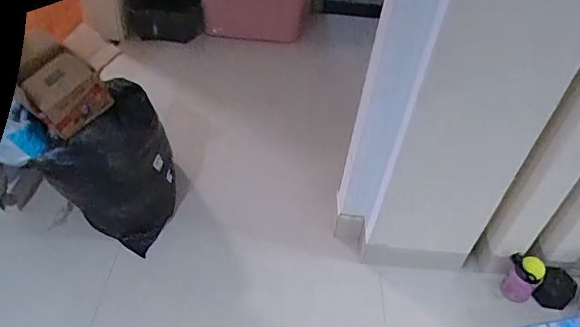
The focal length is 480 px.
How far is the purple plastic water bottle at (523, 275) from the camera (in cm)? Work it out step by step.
Endpoints: (532, 255), (514, 302)
Real span ~ 14.2 cm
Span in the image = sqrt((532 - 514)**2 + (302 - 255)**2) = 50 px
Depth = focal length * real span / span in the image = 480 * 14.2 / 50 = 136.3 cm
